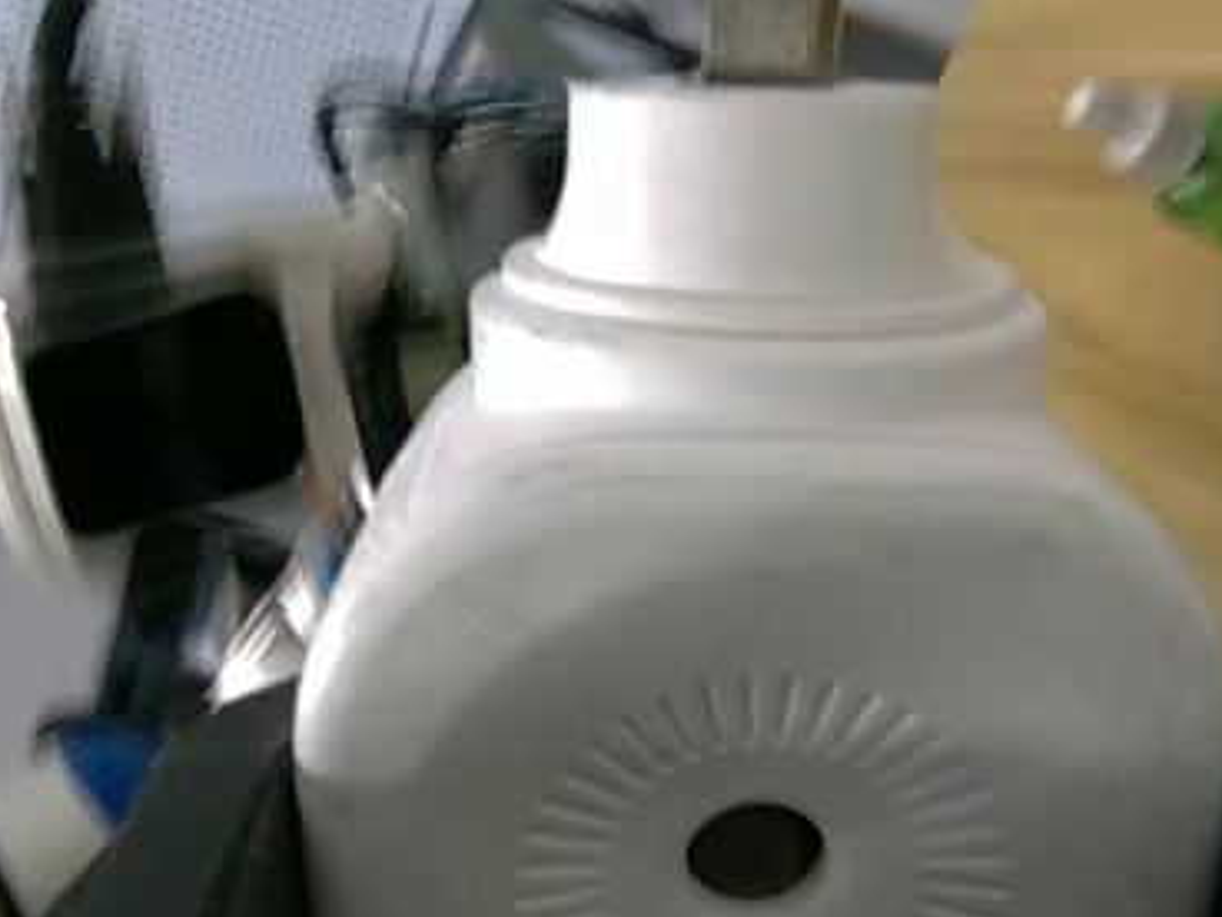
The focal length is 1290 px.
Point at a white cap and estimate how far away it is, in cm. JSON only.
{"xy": [1157, 131], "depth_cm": 42.2}
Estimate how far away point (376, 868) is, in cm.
7.6
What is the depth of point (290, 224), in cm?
21.2
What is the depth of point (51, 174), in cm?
19.6
